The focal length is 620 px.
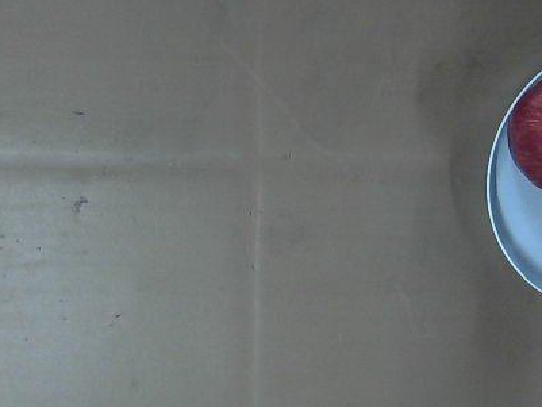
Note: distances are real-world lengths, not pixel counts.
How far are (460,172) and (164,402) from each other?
0.857ft

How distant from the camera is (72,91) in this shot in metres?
0.41

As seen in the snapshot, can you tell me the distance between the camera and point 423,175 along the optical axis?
0.42 meters

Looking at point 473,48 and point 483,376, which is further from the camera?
point 483,376

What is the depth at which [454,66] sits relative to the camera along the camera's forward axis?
0.41 m

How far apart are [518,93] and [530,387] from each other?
0.21 meters

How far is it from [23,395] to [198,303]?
5.55 inches

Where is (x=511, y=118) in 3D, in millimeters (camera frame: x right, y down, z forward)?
(149, -53, 390)

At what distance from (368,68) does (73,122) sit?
0.20 m

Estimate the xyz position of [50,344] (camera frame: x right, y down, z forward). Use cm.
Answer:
(-15.4, 9.8, 43.3)

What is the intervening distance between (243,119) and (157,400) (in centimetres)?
20.8

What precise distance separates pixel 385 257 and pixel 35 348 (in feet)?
0.83

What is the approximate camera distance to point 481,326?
1.450 feet

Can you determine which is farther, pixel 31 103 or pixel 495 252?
pixel 495 252

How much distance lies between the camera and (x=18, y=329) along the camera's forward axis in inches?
16.93

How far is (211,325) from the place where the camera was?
1.427ft

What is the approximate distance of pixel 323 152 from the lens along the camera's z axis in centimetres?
42.0

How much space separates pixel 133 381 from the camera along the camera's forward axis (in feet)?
1.44

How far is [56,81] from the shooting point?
40.7cm

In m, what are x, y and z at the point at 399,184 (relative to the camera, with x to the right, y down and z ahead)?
(0.087, -0.013, 0.425)
